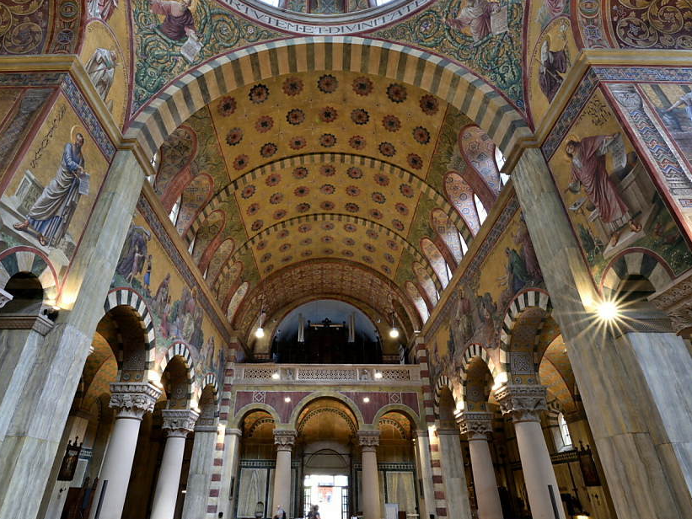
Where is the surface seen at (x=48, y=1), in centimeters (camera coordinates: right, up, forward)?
(-470, 407, 653)

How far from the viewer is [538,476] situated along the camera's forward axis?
28.9ft

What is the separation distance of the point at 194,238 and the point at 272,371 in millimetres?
7004

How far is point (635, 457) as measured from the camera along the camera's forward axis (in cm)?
504

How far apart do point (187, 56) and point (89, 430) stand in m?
13.0

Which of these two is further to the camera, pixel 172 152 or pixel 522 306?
pixel 172 152

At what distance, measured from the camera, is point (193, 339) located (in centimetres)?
1260

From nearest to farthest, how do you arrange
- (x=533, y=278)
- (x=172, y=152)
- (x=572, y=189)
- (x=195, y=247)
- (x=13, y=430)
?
(x=13, y=430)
(x=572, y=189)
(x=533, y=278)
(x=172, y=152)
(x=195, y=247)

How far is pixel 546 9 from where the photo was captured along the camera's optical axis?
7.70 meters

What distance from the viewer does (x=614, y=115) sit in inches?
236

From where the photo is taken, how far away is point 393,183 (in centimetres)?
1392

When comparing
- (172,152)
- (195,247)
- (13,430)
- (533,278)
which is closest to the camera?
(13,430)

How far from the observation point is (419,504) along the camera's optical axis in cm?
1634

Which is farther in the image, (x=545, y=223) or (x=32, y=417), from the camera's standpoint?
(x=545, y=223)

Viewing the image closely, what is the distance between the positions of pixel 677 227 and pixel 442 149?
7.31 meters

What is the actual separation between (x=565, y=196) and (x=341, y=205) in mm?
9933

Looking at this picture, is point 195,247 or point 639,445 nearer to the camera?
point 639,445

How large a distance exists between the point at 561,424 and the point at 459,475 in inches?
218

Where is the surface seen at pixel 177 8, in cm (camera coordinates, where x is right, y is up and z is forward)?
(-343, 510, 853)

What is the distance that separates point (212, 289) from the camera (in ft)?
47.9

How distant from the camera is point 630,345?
539 centimetres

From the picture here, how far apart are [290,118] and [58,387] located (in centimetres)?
919

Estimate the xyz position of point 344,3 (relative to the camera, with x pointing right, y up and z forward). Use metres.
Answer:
(-0.06, 6.28, 10.56)
